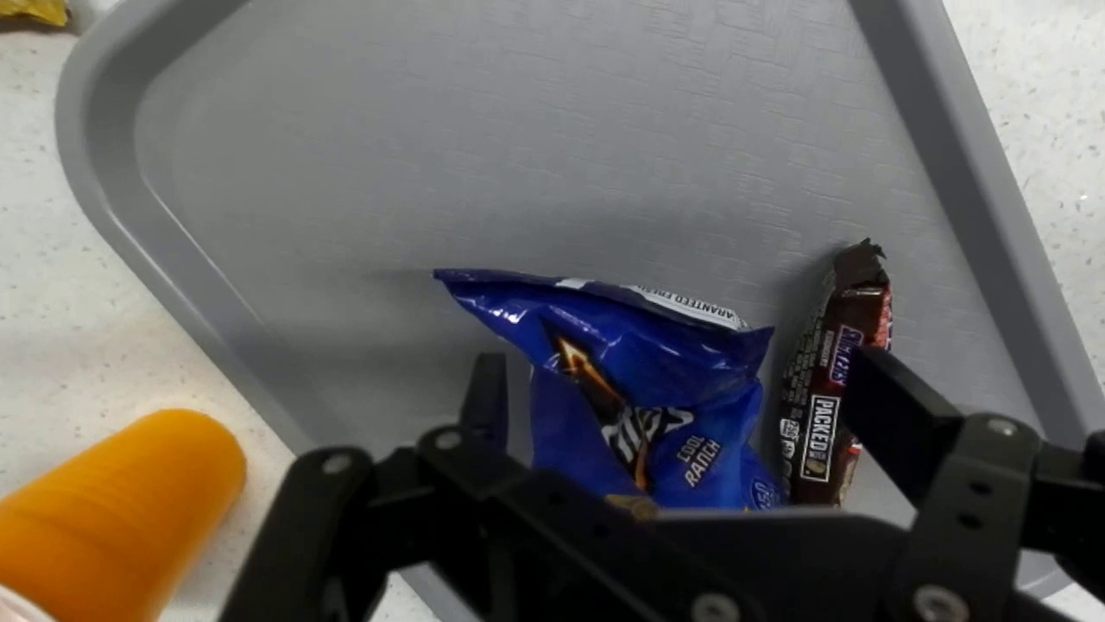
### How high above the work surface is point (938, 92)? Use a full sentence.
Measured up from the work surface, point (938, 92) is at 0.6 inches.

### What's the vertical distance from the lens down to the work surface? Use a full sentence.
The lens's height over the work surface is 10.0 inches.

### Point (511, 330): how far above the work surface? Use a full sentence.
Relative to the work surface, the height of point (511, 330) is 2.4 inches.

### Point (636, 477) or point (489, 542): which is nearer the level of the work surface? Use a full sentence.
Of point (636, 477) and point (489, 542), point (636, 477) is lower.

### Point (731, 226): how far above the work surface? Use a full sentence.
Measured up from the work surface, point (731, 226) is at 0.0 inches.

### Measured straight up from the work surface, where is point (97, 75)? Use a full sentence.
Point (97, 75) is 0.7 inches above the work surface.

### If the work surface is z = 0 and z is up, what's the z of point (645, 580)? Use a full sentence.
Relative to the work surface, the height of point (645, 580) is 7.7 inches.

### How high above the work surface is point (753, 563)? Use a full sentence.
Measured up from the work surface, point (753, 563) is at 7.3 inches.

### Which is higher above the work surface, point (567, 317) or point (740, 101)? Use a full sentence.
The one that's higher is point (567, 317).

